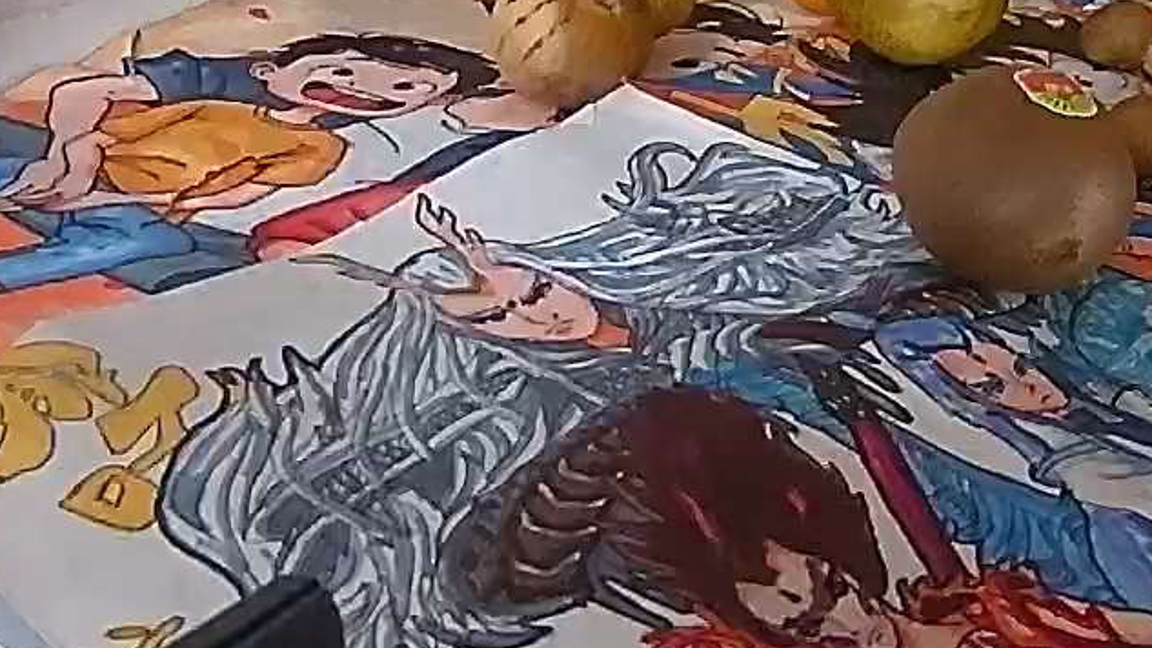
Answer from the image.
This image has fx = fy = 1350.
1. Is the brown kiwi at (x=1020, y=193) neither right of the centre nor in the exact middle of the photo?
No
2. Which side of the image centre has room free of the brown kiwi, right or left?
Left
